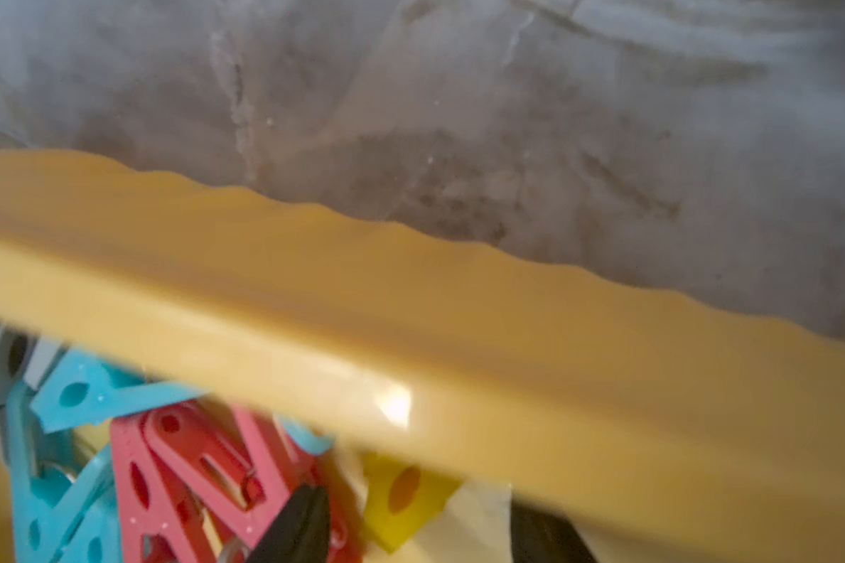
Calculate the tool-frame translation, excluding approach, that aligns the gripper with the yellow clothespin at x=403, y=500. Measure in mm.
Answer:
Left 4 millimeters; up 5 millimeters
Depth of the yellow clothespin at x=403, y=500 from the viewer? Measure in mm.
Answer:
92 millimeters
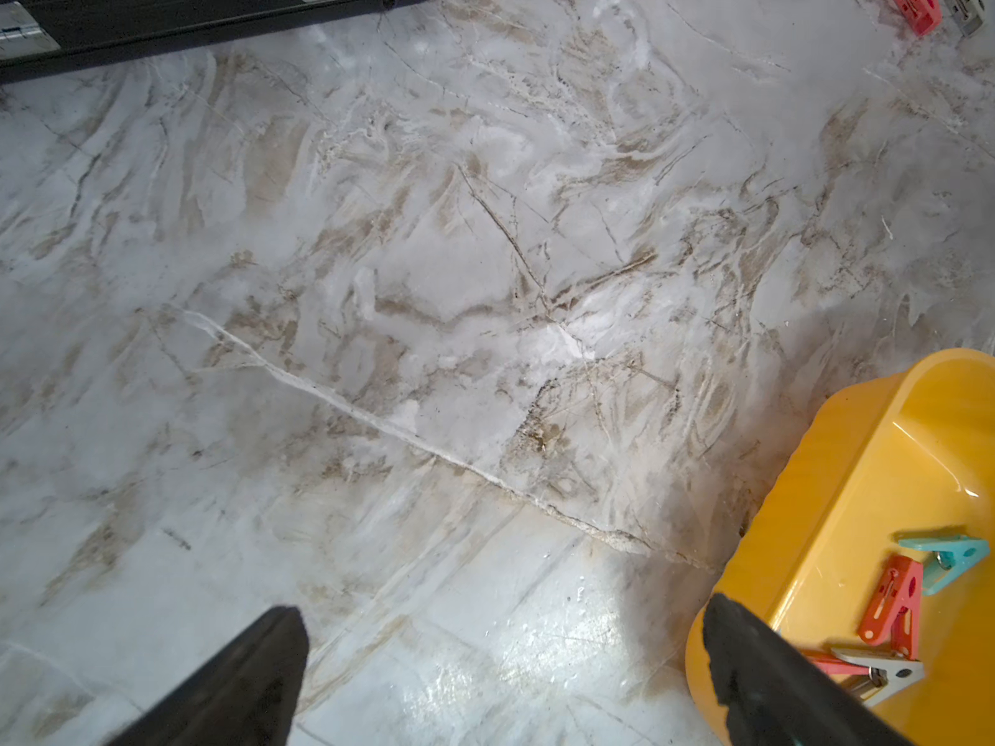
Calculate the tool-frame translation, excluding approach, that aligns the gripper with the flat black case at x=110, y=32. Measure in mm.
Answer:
Left 210 millimeters; up 145 millimeters
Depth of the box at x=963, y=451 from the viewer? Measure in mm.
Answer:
270 millimeters
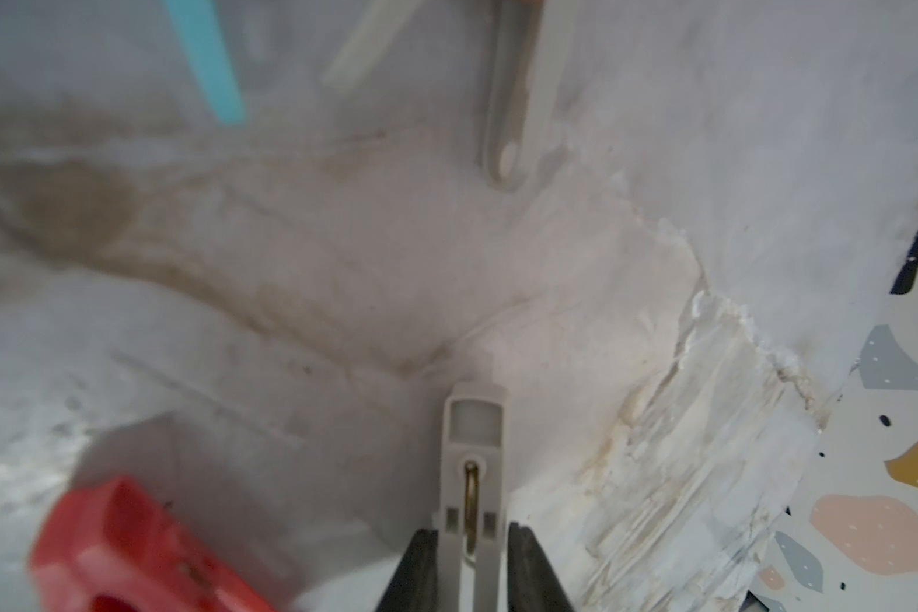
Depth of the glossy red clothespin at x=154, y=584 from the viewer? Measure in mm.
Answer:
58 millimeters
